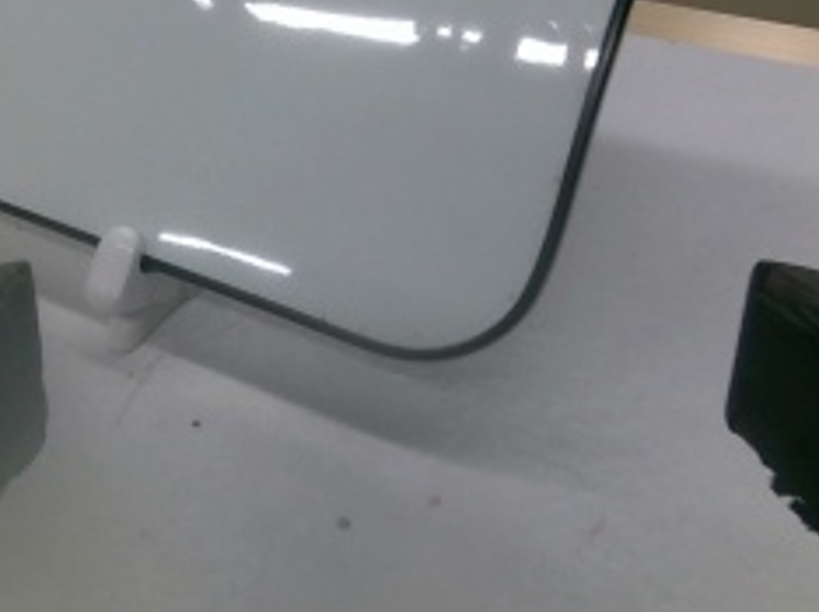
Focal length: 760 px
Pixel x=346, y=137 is 6.1 centimeters above the tabletop.
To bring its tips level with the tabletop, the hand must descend 8.3 centimeters.
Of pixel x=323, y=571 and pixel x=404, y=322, pixel x=404, y=322 is higher.
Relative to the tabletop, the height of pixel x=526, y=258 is 4.9 centimeters.
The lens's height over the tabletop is 16.0 centimeters.
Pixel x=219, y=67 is 6.8 centimeters above the tabletop.
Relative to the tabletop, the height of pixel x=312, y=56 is 7.4 centimeters.
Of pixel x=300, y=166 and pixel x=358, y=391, pixel x=358, y=391 is lower.
